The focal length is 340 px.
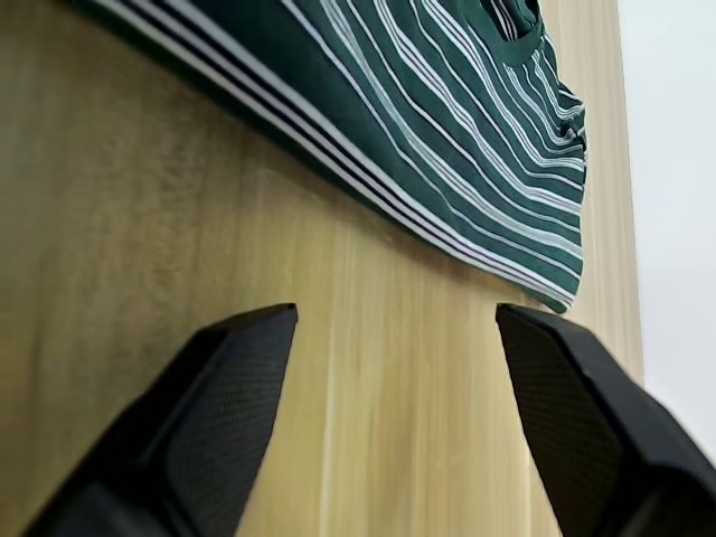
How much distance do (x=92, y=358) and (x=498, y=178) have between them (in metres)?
0.211

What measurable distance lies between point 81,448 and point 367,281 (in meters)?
0.105

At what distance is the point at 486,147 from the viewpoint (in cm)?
19.9

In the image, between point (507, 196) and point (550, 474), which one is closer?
point (550, 474)

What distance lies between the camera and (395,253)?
16.0cm

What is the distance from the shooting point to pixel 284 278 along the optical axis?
0.119m

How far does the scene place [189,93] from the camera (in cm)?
10.5

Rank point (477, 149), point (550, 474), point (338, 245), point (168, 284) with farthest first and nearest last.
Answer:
point (477, 149) → point (338, 245) → point (168, 284) → point (550, 474)

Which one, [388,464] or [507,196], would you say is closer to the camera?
[388,464]

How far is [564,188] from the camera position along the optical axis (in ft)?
0.869

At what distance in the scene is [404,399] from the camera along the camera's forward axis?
0.527 feet

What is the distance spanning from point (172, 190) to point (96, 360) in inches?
2.01

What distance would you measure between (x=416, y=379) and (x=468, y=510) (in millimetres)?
87

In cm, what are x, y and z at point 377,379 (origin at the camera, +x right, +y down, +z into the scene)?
(0.7, 4.1, 14.9)

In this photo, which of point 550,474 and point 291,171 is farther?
point 291,171

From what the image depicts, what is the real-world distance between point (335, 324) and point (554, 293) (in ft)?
0.625

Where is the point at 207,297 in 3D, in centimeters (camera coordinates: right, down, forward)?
(-4.7, 0.3, 10.4)

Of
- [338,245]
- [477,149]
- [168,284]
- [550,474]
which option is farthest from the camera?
[477,149]

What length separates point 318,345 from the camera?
5.02 inches

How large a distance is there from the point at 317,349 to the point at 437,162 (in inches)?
4.26

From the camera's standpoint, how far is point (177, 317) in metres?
0.100

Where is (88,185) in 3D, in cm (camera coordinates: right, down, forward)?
(-7.2, -2.7, 9.0)

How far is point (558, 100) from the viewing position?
27.9cm
